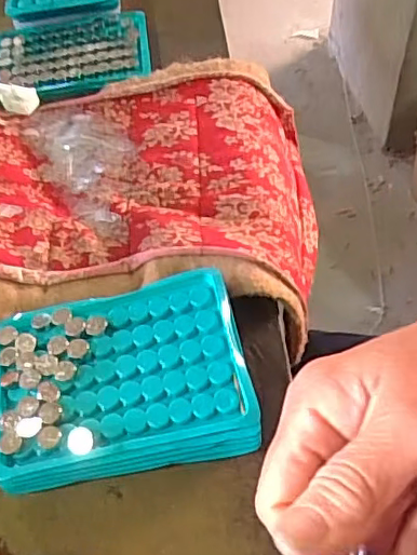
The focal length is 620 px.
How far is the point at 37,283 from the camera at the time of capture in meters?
0.368

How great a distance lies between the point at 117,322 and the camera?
0.337 meters

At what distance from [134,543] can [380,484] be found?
0.481ft

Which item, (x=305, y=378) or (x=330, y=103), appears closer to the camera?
(x=305, y=378)

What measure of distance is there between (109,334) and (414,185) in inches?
42.08

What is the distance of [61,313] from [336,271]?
3.191ft

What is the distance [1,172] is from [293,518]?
0.330 meters

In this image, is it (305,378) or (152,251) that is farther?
(152,251)

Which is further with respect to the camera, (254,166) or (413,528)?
(254,166)

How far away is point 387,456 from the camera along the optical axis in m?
0.201

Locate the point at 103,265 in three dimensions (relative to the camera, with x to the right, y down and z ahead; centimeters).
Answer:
(-6.4, -0.7, 37.4)

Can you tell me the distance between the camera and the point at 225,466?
1.018 ft

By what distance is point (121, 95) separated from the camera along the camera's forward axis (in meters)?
0.477

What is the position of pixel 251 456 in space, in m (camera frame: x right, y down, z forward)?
(0.021, 0.090, 0.311)

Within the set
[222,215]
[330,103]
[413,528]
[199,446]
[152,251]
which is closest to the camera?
[413,528]

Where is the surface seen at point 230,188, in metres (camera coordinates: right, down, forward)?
(0.014, -0.059, 0.418)

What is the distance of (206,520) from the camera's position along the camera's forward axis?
0.976ft

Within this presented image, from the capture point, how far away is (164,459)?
30.5 centimetres

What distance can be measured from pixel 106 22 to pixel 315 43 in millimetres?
1251

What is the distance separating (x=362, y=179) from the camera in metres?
1.389

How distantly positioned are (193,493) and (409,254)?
1041 millimetres

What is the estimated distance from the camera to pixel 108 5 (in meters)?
0.537

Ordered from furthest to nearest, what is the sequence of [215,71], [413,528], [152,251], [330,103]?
[330,103] > [215,71] > [152,251] > [413,528]
